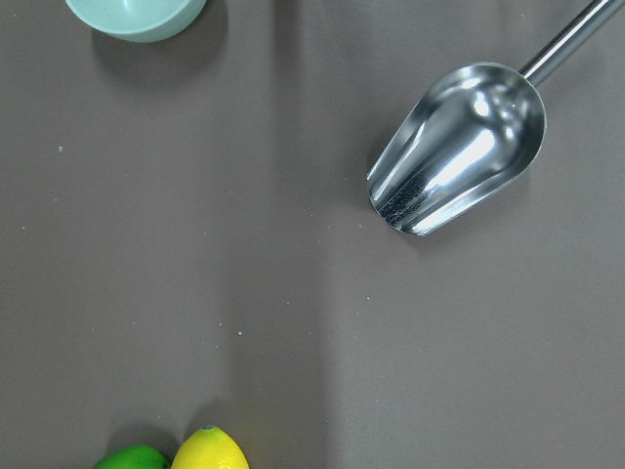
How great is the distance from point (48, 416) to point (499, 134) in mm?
473

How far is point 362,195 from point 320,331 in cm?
12.4

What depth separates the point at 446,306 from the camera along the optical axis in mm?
382

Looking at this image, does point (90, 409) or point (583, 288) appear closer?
point (583, 288)

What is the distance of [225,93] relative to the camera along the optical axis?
415mm

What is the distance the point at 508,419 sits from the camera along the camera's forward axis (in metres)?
0.372

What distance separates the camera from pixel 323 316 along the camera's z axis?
1.294 feet

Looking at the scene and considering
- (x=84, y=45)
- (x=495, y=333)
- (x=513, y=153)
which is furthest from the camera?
(x=84, y=45)

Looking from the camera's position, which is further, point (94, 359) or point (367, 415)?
point (94, 359)

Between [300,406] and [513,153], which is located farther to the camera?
[300,406]

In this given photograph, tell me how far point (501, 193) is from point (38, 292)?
432 millimetres

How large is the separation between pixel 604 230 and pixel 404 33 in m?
0.235

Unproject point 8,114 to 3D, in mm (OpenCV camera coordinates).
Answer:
(-301, -116, 443)

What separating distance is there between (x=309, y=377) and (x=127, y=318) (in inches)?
6.93

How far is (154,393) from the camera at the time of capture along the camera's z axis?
411mm

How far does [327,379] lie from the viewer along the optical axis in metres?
0.392

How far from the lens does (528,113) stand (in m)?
0.345

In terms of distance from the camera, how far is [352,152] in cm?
39.8

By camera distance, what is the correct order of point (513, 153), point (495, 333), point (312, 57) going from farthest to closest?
point (312, 57)
point (495, 333)
point (513, 153)

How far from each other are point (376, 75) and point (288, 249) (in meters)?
0.172

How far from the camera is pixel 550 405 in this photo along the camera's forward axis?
368 millimetres

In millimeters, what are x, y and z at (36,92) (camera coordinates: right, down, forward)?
(-271, -137, 440)

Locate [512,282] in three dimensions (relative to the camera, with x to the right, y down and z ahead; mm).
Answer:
(165, 42, 376)
